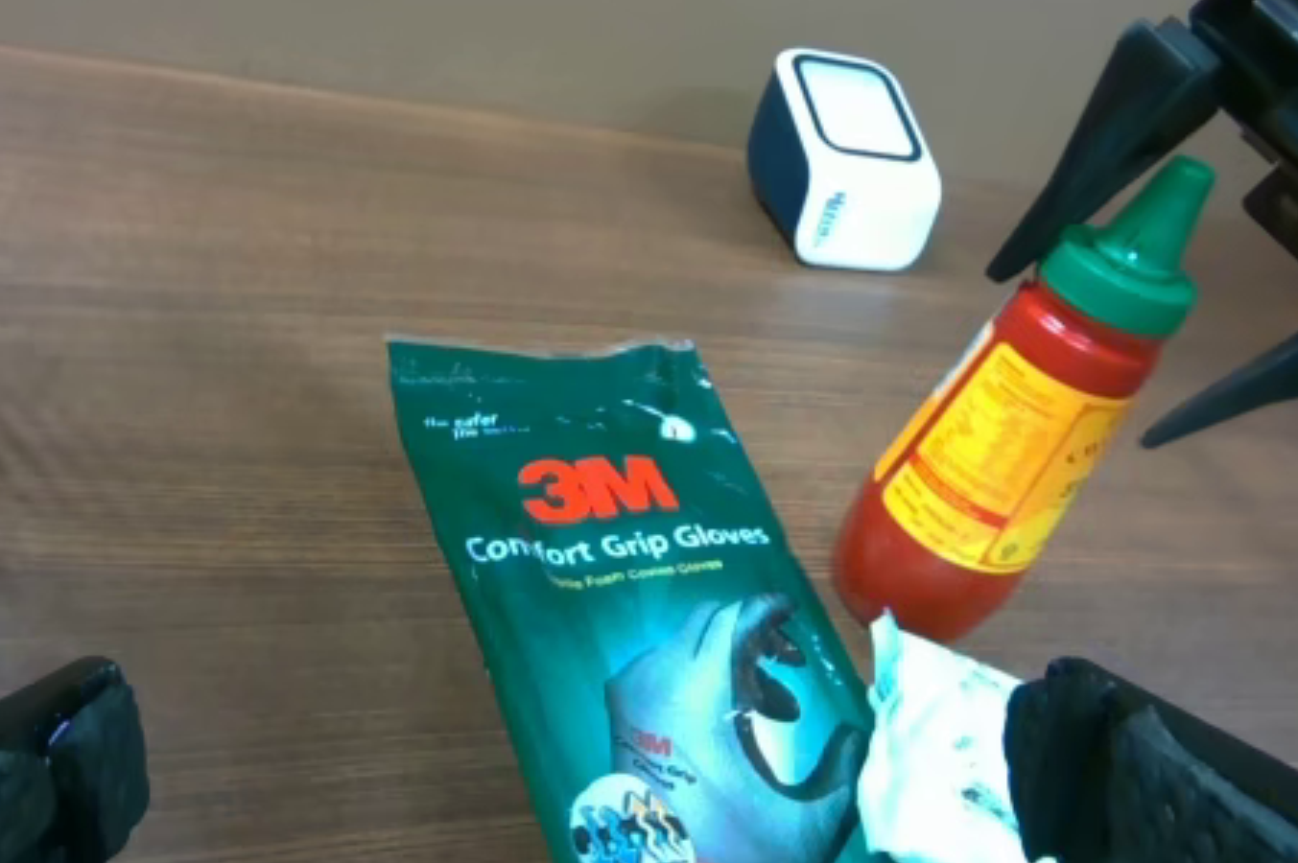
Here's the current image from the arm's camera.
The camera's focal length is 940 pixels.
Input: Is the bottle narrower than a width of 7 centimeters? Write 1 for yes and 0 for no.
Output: 1
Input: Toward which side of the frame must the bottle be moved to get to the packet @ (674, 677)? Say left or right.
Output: Left.
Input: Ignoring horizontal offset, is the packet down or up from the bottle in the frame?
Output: Down.
